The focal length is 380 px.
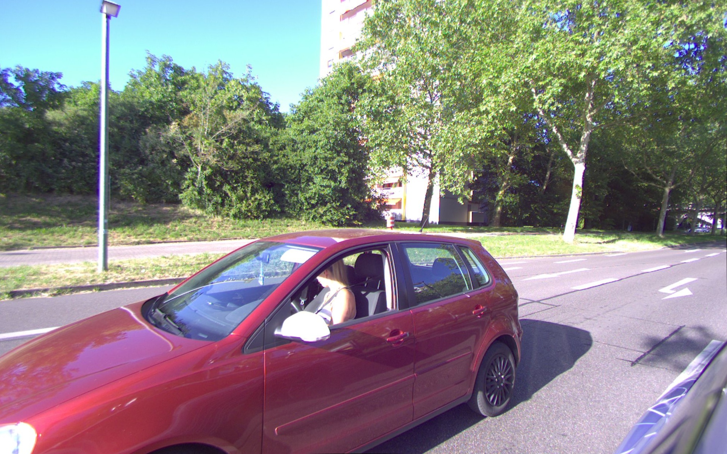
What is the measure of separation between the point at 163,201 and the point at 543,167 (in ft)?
130

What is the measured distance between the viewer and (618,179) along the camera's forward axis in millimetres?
47275

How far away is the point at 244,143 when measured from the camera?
2136 centimetres

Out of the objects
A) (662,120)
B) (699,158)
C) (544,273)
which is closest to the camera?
(544,273)

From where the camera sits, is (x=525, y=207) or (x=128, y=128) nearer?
(x=128, y=128)

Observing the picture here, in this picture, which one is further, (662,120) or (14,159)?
(662,120)

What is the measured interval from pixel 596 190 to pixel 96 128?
148 ft

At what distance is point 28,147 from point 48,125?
1332 mm

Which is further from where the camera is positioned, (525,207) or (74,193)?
(525,207)

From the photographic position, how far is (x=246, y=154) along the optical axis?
69.7 feet

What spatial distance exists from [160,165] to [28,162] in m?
5.35

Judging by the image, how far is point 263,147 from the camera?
22.6 meters

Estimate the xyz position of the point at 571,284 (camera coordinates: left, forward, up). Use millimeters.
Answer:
(-5445, 9616, -1514)

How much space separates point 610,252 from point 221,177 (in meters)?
20.8

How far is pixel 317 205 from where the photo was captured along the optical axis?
22420mm

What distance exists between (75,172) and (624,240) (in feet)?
109

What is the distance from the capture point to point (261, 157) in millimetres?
21304

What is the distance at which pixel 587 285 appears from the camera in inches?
369

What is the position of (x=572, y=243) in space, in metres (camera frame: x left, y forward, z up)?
(-12.14, 21.30, -1.12)

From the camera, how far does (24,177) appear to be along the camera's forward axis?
1629 centimetres

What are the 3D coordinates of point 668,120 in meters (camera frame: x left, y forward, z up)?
(-19.24, 23.33, 6.09)

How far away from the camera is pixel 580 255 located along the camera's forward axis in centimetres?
1781

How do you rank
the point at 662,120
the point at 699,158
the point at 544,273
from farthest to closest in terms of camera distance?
the point at 699,158 → the point at 662,120 → the point at 544,273
